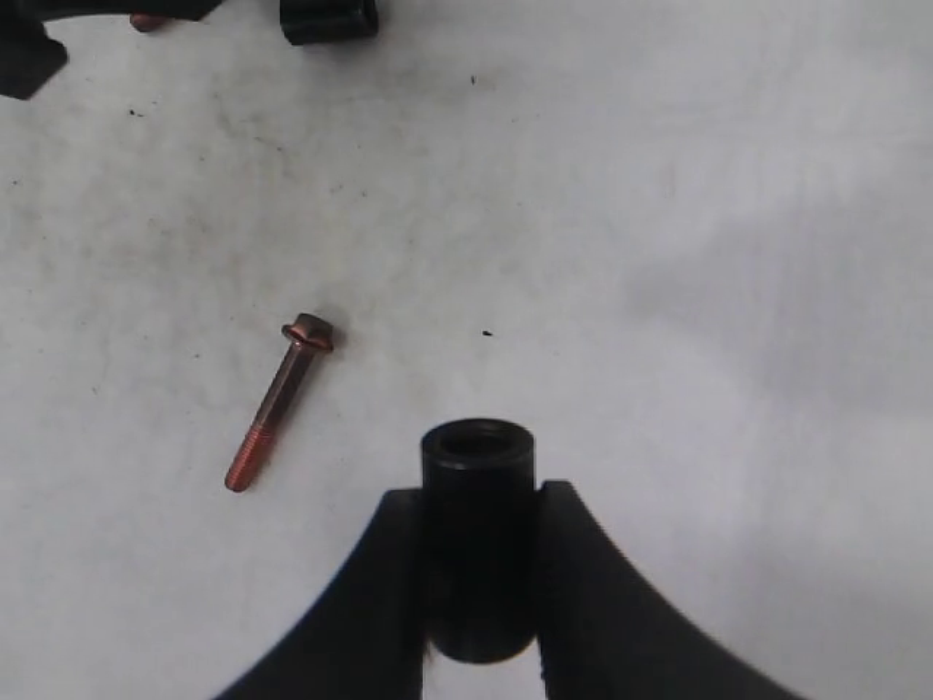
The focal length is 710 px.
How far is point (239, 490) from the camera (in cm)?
27.1
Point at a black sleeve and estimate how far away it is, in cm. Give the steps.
Location: (478, 540)
Edge pixels: (473, 662), (481, 419)
Span in pixels = sqrt((481 - 473)**2 + (662 - 419)**2) = 243 px
Real span ~ 3.7 cm
Distance = focal length * real span / span in pixels = 710 * 3.7 / 243 = 10.8 cm
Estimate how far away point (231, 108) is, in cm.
28.5
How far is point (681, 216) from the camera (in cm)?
24.6
